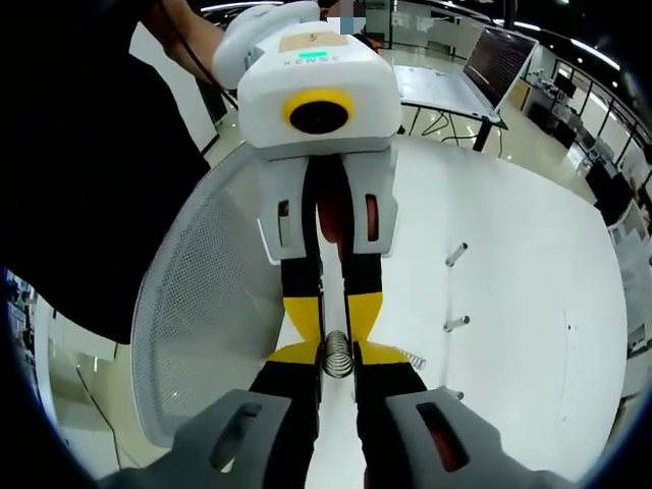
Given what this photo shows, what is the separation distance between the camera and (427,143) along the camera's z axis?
48.7cm

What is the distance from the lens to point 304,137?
0.292 ft

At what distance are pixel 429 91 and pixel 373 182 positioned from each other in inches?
19.06

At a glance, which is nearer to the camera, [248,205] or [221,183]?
[221,183]

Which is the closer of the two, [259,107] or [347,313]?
[259,107]

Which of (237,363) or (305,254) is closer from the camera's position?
(305,254)

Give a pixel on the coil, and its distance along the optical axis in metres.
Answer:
[336, 352], 0.113 metres

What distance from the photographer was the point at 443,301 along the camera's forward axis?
0.294 meters

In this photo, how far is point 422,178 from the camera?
41.9 cm

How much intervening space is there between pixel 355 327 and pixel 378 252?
4.7cm

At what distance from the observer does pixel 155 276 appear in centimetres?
17.7

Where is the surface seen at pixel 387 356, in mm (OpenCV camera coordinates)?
(25, 49, 89)

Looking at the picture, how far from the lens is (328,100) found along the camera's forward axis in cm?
6.2

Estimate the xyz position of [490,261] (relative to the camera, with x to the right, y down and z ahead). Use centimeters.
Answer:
(28.3, 2.1, 31.7)

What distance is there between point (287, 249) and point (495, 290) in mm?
354

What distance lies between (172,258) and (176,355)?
0.394 feet

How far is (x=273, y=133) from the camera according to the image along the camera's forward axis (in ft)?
0.280

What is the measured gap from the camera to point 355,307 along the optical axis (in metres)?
0.120
